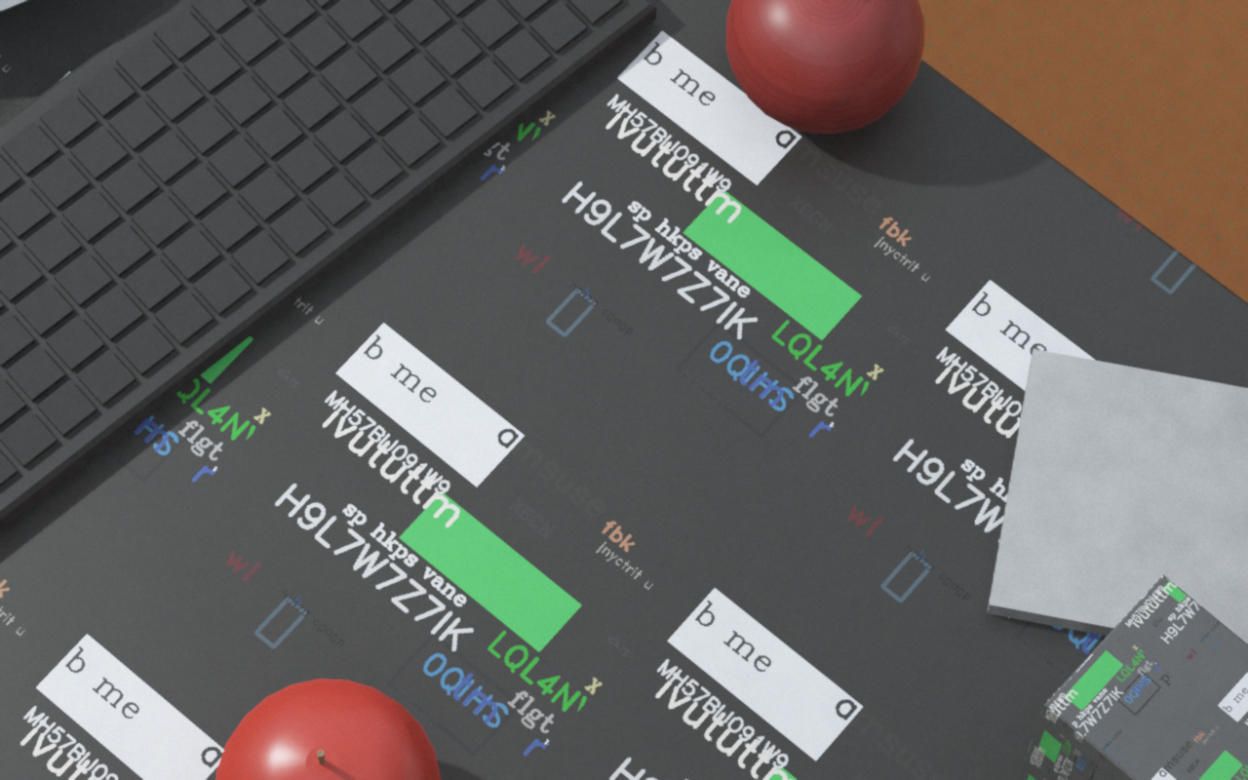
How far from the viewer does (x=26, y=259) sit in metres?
1.545

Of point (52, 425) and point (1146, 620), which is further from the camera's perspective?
point (52, 425)

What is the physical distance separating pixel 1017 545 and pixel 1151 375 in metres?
0.088

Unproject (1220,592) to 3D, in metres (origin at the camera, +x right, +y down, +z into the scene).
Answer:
(0.224, 0.076, 1.505)

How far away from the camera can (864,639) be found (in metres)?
1.507

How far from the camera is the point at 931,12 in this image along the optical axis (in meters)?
2.658

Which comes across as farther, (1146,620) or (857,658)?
(857,658)

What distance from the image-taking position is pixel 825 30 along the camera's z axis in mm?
1526

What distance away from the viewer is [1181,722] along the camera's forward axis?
4.479ft

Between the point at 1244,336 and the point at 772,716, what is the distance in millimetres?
241

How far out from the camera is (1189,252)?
259.3 cm

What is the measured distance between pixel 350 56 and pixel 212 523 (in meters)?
0.197

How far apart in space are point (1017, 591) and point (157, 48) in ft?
1.310

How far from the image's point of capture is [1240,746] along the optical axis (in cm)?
136.2

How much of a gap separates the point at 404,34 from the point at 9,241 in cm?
17.6

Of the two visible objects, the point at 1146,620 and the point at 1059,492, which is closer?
the point at 1146,620

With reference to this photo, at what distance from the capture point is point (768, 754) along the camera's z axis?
1490 millimetres

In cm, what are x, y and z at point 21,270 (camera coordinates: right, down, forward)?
(-23.1, -4.6, 154.3)

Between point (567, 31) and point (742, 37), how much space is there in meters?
0.079

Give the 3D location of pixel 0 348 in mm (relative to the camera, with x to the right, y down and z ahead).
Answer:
(-238, -16, 1531)

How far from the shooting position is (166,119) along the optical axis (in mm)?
1571
